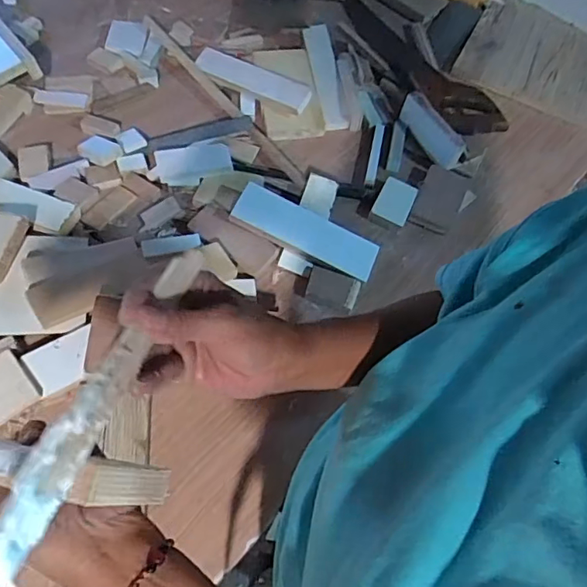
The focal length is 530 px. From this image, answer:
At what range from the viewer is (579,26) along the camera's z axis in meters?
1.016

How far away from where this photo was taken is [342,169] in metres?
0.820

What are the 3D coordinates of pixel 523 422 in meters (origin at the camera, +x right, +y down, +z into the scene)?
(0.106, 0.059, 0.245)

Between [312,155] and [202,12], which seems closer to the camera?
[312,155]

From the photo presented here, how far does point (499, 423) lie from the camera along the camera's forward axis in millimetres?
256

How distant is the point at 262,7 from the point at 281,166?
38.0 cm

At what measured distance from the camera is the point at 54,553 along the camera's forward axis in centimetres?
27.8

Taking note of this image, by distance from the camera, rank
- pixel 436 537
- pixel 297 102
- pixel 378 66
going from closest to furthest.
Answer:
1. pixel 436 537
2. pixel 297 102
3. pixel 378 66

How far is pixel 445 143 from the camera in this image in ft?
2.655

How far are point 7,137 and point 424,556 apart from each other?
80.3 cm

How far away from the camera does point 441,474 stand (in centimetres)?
26.9

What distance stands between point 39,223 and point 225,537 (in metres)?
0.454

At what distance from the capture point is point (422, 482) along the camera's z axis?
0.907 ft

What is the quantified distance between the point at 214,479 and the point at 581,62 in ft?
3.118

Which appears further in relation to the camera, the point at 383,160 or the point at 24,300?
the point at 383,160

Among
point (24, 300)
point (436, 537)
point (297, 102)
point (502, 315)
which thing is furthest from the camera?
point (297, 102)

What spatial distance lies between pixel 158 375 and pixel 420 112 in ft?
2.184

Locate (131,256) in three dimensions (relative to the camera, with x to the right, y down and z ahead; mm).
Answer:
(-203, -46, 665)

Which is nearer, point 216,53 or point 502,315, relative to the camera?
point 502,315

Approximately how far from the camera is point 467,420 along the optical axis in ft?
0.902

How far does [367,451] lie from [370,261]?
420 millimetres

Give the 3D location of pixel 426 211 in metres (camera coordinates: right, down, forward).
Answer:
(0.194, -0.120, 0.777)

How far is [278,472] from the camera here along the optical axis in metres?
0.593
